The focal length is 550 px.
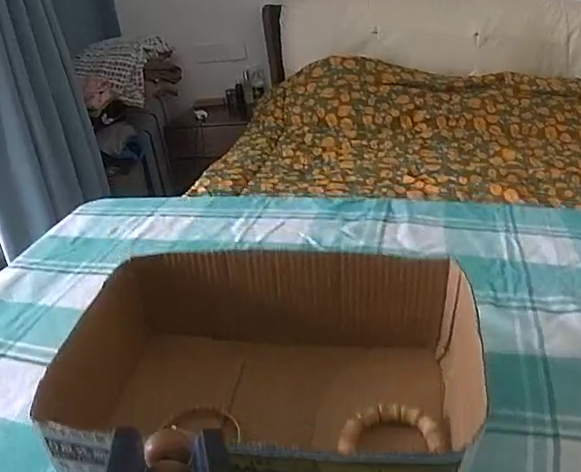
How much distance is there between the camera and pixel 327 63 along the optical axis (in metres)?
2.192

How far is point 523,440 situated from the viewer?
0.375 meters

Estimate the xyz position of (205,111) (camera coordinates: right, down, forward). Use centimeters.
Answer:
(-39.1, -60.6, 258.8)

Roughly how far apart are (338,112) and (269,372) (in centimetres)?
172.3

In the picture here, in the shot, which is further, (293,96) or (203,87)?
(203,87)

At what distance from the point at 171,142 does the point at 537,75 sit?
5.732 feet

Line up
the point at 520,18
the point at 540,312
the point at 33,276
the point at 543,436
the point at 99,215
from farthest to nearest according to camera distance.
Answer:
the point at 520,18 > the point at 99,215 > the point at 33,276 > the point at 540,312 > the point at 543,436

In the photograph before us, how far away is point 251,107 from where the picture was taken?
8.661 ft

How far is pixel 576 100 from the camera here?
198.0 cm

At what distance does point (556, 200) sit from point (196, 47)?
1.874 metres

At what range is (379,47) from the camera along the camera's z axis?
2.243 meters

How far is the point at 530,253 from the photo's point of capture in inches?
24.63

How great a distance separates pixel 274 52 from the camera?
2.445 metres

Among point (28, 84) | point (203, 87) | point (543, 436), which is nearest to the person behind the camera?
point (543, 436)

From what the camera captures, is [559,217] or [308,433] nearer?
[308,433]

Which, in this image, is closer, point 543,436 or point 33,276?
point 543,436

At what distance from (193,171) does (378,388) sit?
2330 millimetres

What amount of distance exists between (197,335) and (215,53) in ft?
7.668

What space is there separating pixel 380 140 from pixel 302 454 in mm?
1762

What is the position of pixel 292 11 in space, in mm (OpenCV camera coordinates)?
(48, -1012, 2332)

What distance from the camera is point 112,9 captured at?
2583mm

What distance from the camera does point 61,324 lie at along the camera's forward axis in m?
0.558

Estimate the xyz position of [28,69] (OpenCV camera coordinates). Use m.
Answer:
(-0.904, -0.626, 1.745)
